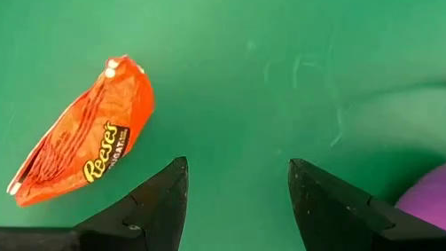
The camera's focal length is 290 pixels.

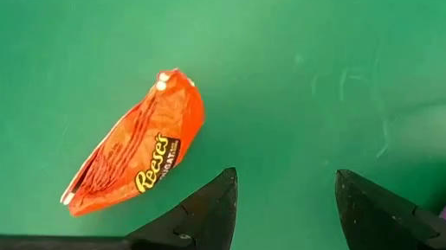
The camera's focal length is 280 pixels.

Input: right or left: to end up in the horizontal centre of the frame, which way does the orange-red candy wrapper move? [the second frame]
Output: Right
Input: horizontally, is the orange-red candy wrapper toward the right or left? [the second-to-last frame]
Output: Left
